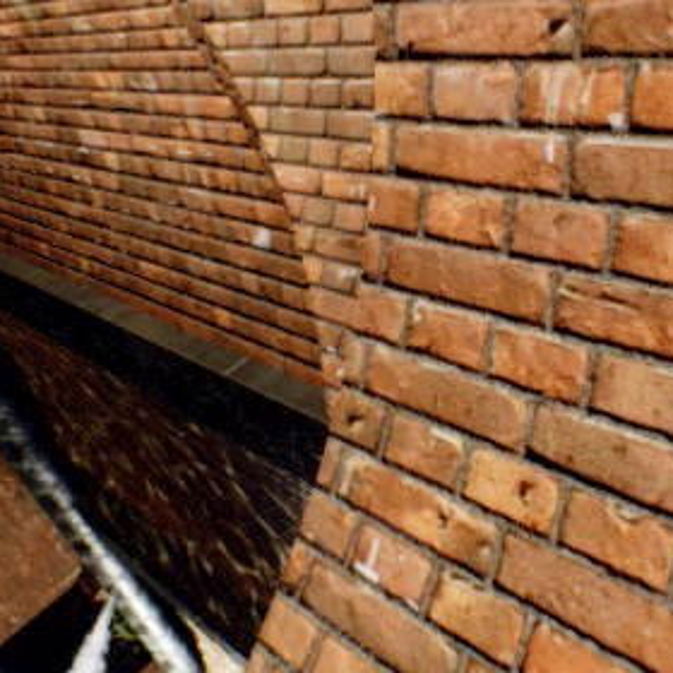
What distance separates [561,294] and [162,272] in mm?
3475

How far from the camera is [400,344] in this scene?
1128mm

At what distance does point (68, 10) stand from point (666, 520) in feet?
12.4

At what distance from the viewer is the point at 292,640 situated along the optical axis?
119 cm

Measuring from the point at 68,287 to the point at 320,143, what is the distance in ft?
10.6

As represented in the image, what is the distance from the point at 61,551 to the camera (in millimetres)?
17141

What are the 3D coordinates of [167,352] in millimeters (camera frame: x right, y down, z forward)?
(-832, 63, 4173)

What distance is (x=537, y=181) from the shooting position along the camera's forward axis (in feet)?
3.04

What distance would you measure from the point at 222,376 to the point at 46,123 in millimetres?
1962

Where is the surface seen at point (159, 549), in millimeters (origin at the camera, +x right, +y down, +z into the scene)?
(-2054, 2566, 10097)

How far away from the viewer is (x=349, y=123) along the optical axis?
2.33m

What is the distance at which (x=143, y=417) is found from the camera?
298 inches

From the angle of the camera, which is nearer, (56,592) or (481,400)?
(481,400)

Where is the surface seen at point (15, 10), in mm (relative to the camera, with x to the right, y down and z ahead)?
(-1626, -1713, 4220)

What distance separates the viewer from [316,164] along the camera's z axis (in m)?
2.47

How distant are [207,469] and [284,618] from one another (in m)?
6.01

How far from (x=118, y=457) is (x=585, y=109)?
9528 mm

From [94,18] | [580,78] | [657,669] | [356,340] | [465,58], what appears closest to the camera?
[657,669]

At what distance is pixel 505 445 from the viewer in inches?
38.5

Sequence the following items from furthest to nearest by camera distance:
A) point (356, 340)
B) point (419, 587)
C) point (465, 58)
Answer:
point (356, 340)
point (419, 587)
point (465, 58)

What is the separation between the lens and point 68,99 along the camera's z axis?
13.9ft

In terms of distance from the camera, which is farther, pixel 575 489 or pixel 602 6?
pixel 575 489
